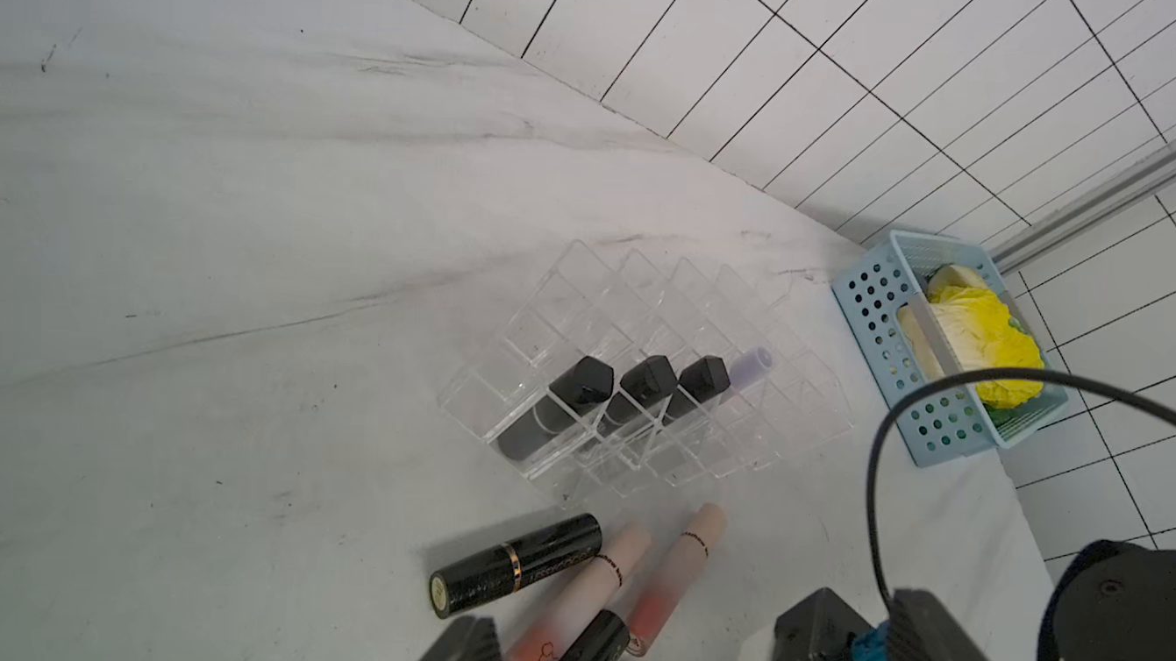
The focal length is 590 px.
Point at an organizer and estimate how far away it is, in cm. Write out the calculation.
Pixel: (627, 312)
Edges: (534, 292), (737, 471)
Size in the image = sqrt((737 - 534)^2 + (471 - 292)^2) = 271 px
Actual size: about 17.4 cm
Depth = focal length * actual size / size in the image = 590 * 17.4 / 271 = 37.9 cm
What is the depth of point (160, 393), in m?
0.218
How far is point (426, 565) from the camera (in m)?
0.250
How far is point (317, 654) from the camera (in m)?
0.213
